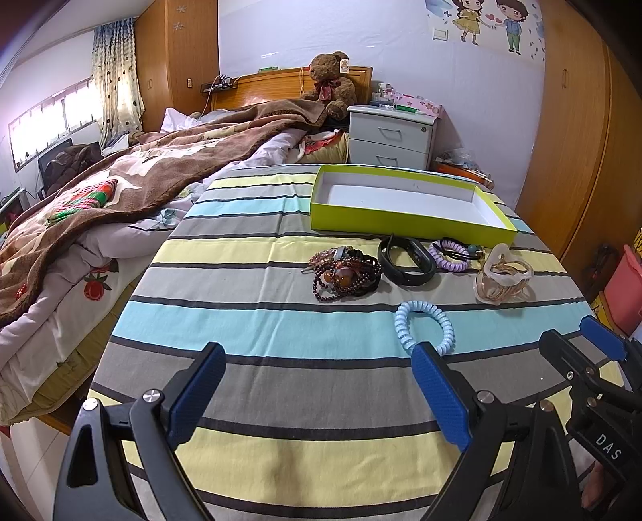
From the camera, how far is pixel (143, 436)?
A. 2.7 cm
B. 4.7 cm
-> B. 4.7 cm
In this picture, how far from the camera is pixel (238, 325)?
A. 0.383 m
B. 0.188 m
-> B. 0.188 m
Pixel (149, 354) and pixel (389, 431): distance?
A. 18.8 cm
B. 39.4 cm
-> A. 18.8 cm
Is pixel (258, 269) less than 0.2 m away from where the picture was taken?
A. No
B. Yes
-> A. No
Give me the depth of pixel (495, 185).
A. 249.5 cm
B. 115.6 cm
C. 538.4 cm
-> B. 115.6 cm
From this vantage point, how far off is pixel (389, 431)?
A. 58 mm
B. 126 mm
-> B. 126 mm
